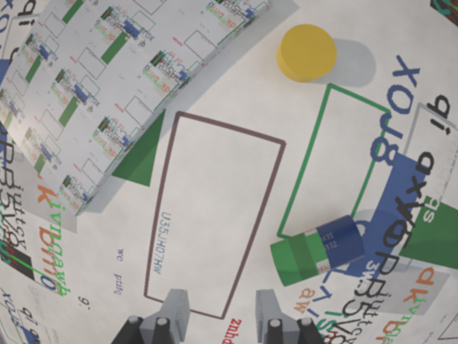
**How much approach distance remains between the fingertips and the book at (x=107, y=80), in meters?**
Around 0.047 meters to go.

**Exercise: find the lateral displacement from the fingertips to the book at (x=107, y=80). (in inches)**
Looks like 3.1 inches left.

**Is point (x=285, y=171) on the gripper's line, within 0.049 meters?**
no

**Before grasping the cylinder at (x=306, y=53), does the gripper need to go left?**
no

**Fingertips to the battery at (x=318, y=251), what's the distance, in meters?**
Approximately 0.069 meters.

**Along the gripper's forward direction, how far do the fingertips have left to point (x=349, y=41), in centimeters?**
I'd say 5.2 centimeters.

